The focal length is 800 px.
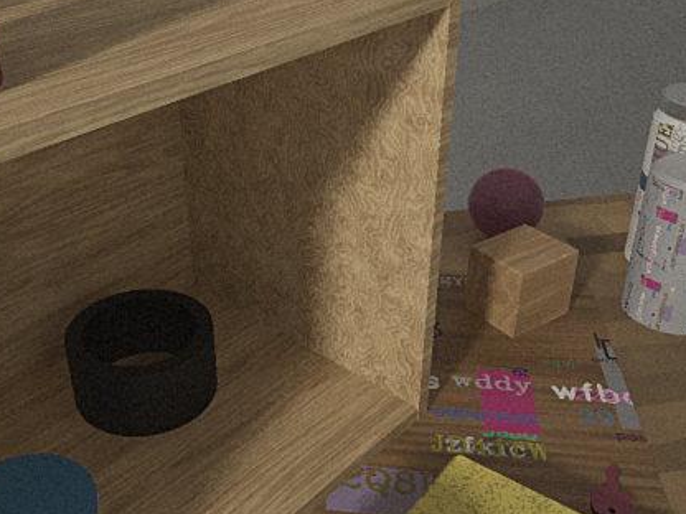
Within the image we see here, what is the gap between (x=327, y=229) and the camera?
523 mm

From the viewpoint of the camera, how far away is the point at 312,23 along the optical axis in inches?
13.19

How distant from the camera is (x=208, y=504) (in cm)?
45.7

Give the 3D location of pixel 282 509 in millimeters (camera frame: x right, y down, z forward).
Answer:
(-35, 142, 457)

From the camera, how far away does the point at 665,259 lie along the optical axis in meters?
0.600

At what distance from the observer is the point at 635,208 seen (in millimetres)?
691

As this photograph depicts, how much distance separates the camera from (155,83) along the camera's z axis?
27.3 cm

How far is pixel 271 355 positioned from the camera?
0.577 meters

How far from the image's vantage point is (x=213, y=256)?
2.031 feet

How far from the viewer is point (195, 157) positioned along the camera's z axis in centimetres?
58.5
